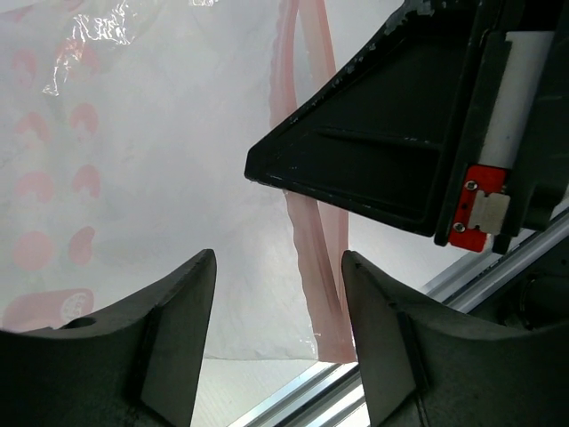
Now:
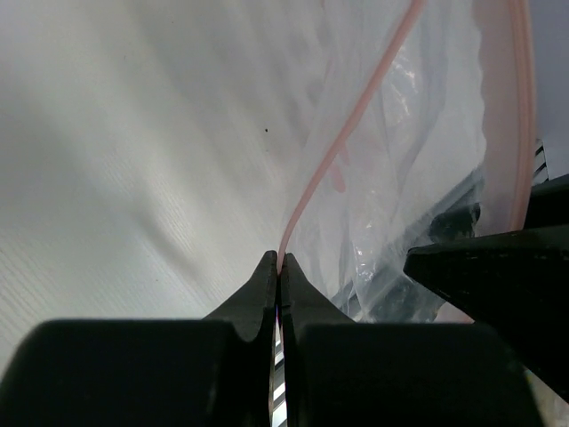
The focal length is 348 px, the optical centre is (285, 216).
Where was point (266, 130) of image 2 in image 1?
hidden
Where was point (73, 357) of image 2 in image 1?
on the gripper
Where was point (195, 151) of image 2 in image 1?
hidden
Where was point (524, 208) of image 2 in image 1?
moved
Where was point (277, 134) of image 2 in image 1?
hidden
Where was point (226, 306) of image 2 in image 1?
on the gripper
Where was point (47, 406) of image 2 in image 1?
on the gripper
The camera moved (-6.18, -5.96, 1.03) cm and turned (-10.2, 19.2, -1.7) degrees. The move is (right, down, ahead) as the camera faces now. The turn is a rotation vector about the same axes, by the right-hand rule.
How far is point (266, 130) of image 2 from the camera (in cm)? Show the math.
Match in image 1: hidden, so can't triangulate
Depth ≈ 32.0 cm
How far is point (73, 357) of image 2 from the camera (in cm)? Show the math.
Match in image 1: it moves with the camera, so can't triangulate
Depth ≈ 3.1 cm
